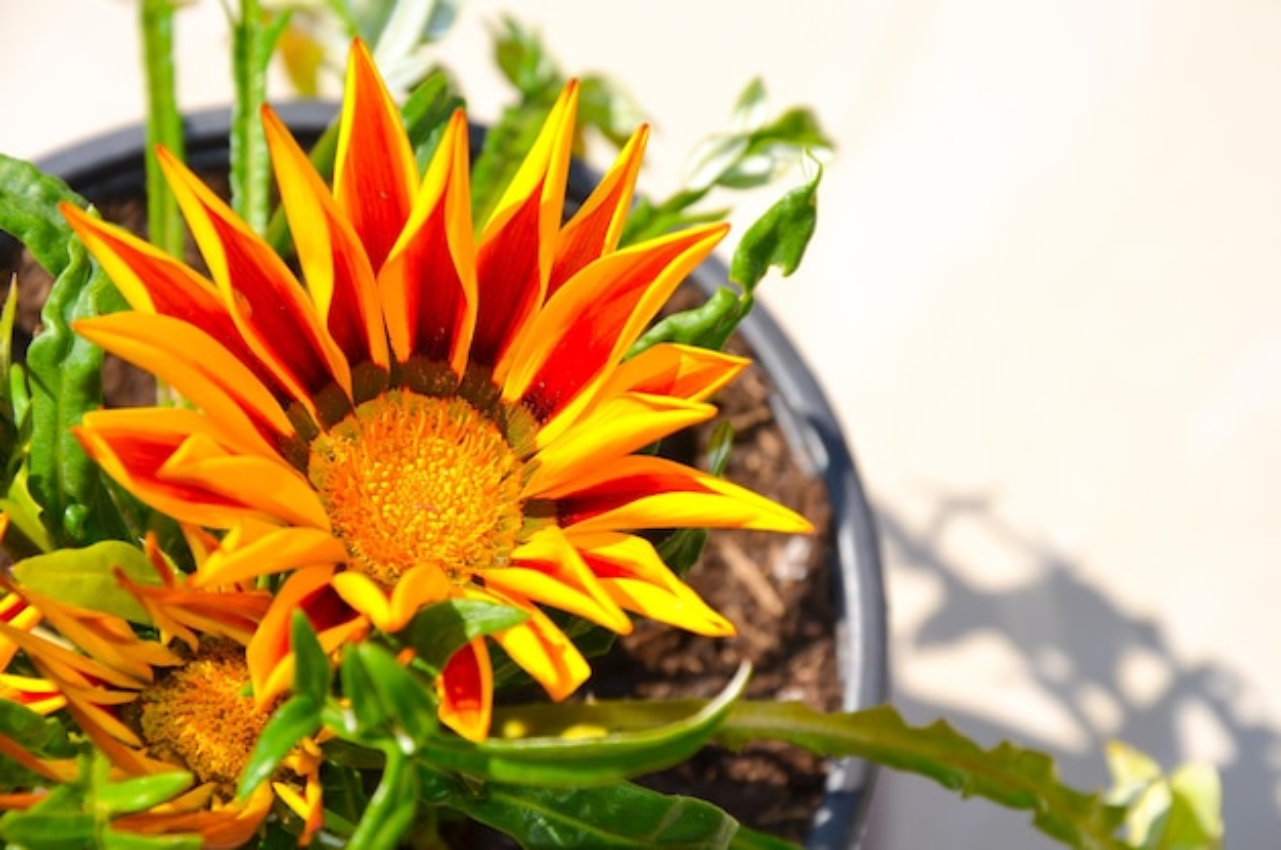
From this vantage point, how far off is the orange and yellow petal at (522, 240)?
[1] 11.1 centimetres
[2] 16.0 centimetres
[3] 23.0 centimetres
-> 3
Estimate how far from the lens the flower disc florets at (420, 486) is.
[1] 11.9 centimetres
[2] 24.3 centimetres
-> 2
In the actual world, the orange and yellow petal at (522, 240) is how far from the flower disc florets at (420, 486)?
[1] 3.1 centimetres
[2] 1.5 centimetres
-> 1
What's the range from the camera to the green leaf at (582, 744)?
[1] 20.8 centimetres
[2] 41.6 centimetres
-> 1
